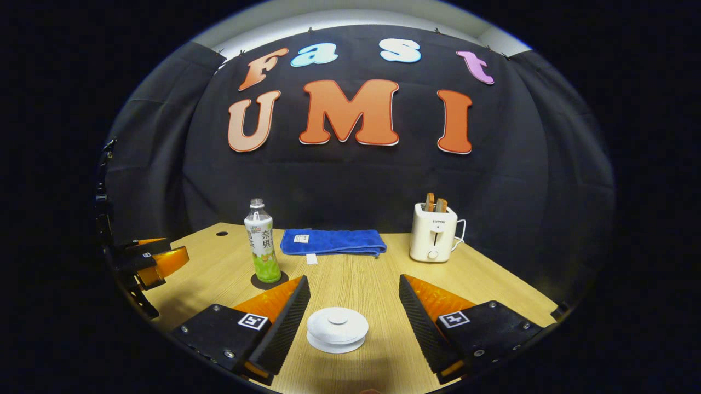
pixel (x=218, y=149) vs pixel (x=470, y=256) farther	pixel (x=218, y=149)
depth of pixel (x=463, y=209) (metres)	0.711
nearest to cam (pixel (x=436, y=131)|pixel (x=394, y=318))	pixel (x=394, y=318)
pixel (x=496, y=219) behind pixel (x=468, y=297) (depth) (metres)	0.361
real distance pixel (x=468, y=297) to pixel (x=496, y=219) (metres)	0.595
